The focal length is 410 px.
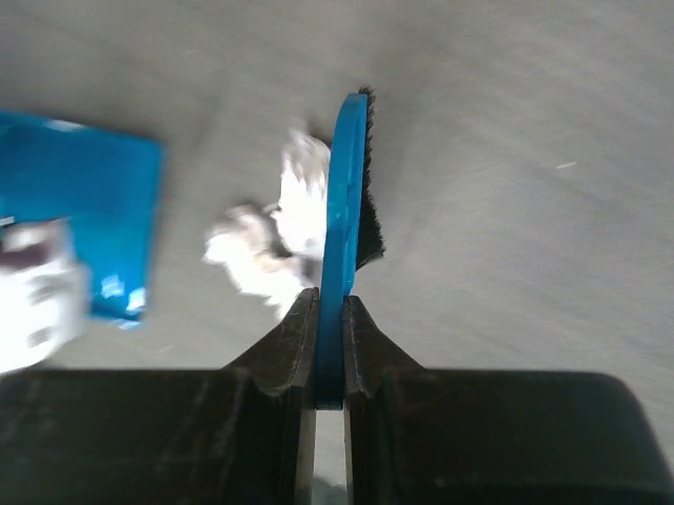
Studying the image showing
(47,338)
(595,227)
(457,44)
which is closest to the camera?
(47,338)

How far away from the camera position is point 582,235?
0.245m

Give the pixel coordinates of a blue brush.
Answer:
(343, 210)

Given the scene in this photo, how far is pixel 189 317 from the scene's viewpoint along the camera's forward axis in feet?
0.934

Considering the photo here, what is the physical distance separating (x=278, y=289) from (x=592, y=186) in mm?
198

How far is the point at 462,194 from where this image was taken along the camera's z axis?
0.791 ft

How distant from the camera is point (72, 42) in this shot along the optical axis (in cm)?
22.5

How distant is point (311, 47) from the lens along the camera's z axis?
218 mm

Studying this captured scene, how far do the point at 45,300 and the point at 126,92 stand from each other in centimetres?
12.8

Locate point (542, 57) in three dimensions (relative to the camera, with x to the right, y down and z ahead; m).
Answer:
(0.106, -0.101, 0.212)

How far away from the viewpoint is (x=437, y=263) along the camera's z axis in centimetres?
25.8

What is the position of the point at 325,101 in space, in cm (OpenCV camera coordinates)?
(-0.7, -8.3, 22.8)

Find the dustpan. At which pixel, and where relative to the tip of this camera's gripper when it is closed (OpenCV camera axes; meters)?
[79, 210], offset (-0.163, -0.044, 0.112)

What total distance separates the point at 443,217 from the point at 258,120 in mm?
122

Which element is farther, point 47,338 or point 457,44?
point 457,44

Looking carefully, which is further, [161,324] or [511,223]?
[161,324]

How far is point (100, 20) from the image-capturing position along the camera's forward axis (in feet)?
0.723

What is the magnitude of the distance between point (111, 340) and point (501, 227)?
0.279 m

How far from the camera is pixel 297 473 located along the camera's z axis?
73mm
